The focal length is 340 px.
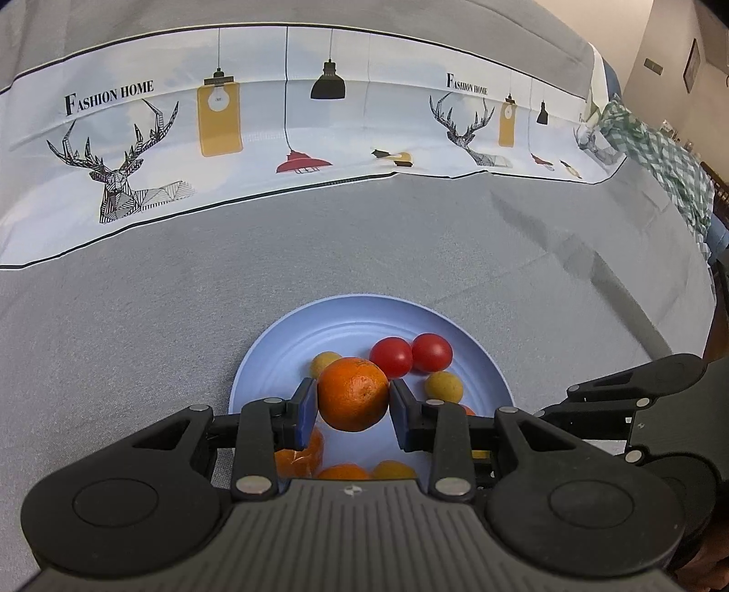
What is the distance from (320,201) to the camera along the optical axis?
388mm

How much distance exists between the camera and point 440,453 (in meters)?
0.073

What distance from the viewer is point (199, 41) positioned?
0.309 meters

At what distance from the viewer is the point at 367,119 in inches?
20.01

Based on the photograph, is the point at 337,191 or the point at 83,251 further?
the point at 337,191

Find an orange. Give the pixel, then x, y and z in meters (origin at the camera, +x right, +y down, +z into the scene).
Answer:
(352, 394), at (-0.001, 0.038, 0.141)

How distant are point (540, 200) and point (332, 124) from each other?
0.389 m

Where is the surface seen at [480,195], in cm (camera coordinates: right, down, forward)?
(19.1, -16.8, 47.7)

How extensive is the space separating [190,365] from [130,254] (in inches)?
5.82

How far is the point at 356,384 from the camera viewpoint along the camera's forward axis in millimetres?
143

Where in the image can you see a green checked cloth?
[660, 159]

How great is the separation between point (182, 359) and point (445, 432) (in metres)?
0.213

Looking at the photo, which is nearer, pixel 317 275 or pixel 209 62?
pixel 317 275

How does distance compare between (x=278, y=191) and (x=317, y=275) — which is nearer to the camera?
(x=317, y=275)

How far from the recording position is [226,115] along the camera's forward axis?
399 mm

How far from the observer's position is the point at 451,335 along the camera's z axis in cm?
26.9

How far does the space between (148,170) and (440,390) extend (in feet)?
1.433

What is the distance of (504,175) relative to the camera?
1.878ft

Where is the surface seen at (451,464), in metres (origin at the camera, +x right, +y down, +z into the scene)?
(0.021, 0.036, 0.068)
